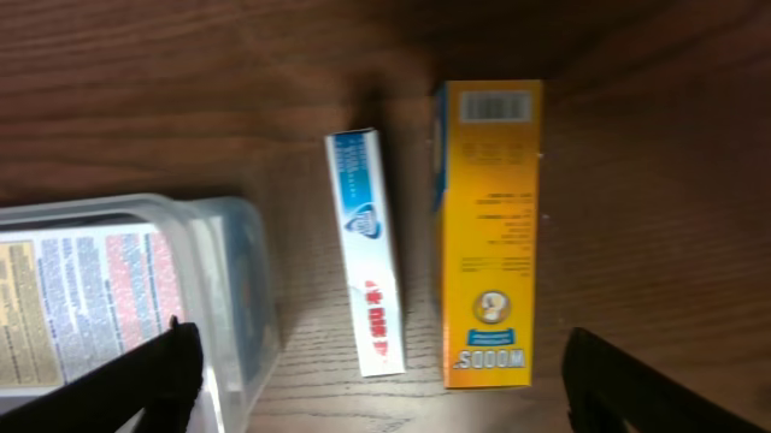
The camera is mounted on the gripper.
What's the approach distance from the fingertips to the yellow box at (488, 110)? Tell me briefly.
Looks like 0.10 meters.

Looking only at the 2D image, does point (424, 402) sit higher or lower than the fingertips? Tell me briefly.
In the 2D image, point (424, 402) appears lower than the fingertips.

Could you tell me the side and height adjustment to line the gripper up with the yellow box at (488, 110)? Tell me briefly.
Correction is 0.04 meters right and 0.04 meters up.

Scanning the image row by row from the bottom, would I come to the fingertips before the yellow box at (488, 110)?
Yes.

